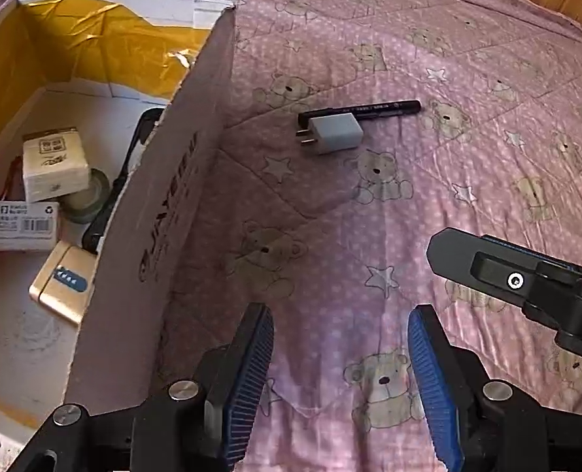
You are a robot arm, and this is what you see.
Q: For this image, is the camera closer to pixel (x=525, y=117) or not, when compared with the tissue pack at (x=55, y=166)?
A: Nope.
Q: Between pixel (x=154, y=138) and the staple box at (x=19, y=225), which is further from where the shot was taken?
A: The staple box at (x=19, y=225).
Q: Along the viewing direction, how far away is pixel (x=97, y=449)?
A: 6.9 centimeters.
Q: distance camera pixel (x=456, y=152)
A: 37.8 centimeters.
Q: For this image, is pixel (x=492, y=138) less than 20 centimeters away from the camera?
A: Nope.
Q: Camera distance of the black marker pen at (x=373, y=109)?
A: 37.9 centimeters.
Q: How far away from the viewer does pixel (x=335, y=294) sit?
A: 28.8 centimeters.
